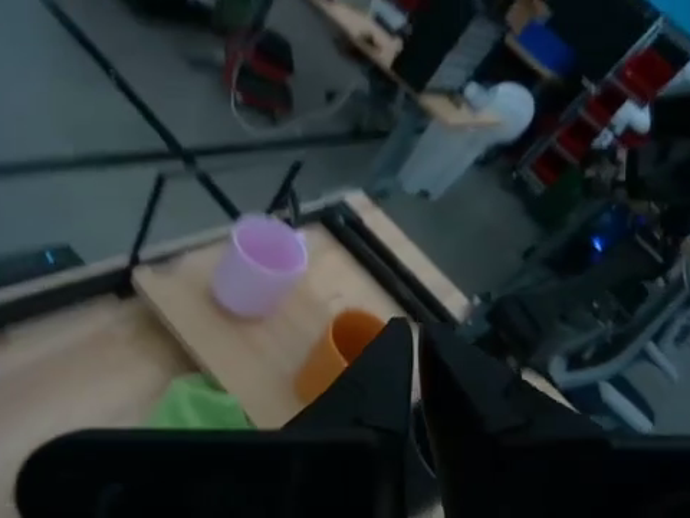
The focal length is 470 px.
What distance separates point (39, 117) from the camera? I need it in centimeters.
Close to 175.8 cm.
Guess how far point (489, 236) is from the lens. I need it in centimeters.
Roughly 300.9 cm.
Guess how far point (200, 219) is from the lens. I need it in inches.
75.0 in, roughly.
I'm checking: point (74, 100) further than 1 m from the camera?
Yes.
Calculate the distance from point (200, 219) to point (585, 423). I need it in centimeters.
It's about 195.2 cm.
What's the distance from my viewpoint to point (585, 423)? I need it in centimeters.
Close to 5.9 cm.
